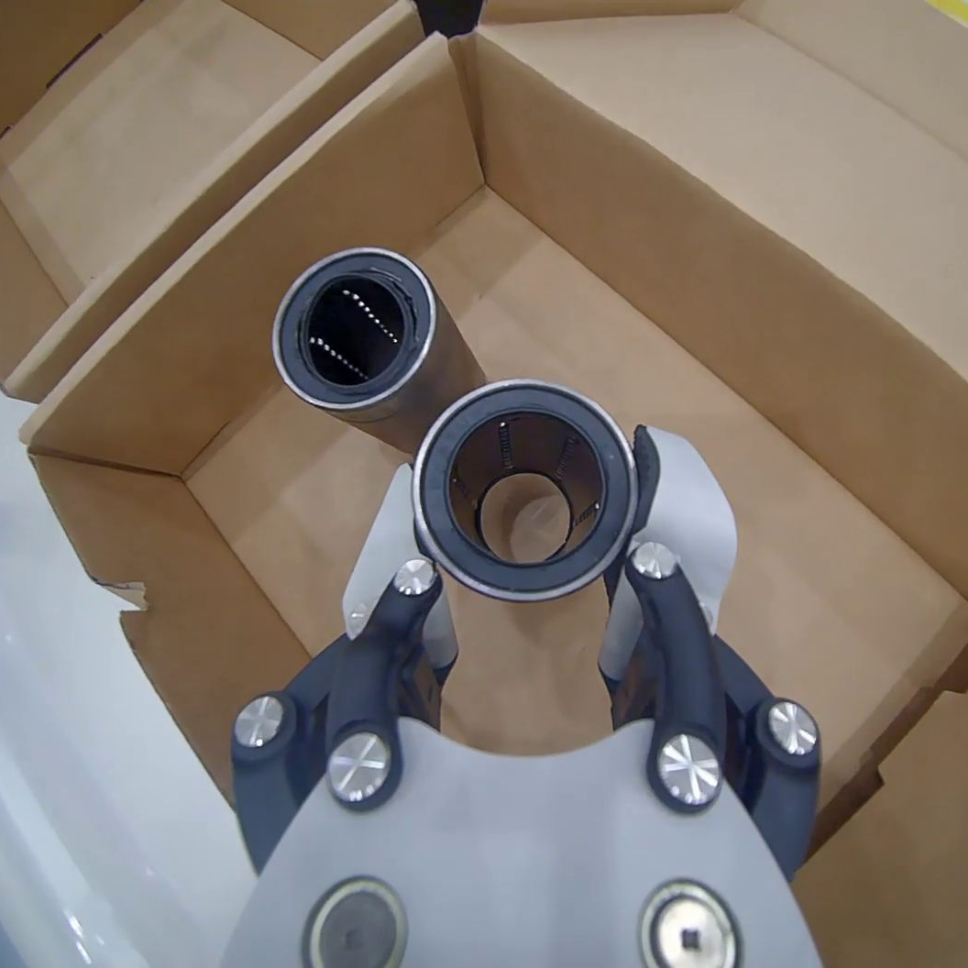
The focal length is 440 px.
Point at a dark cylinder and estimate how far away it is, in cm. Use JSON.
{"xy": [365, 337], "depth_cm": 14.5}
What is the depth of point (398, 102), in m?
0.16
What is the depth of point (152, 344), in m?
0.16
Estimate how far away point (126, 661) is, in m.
0.19
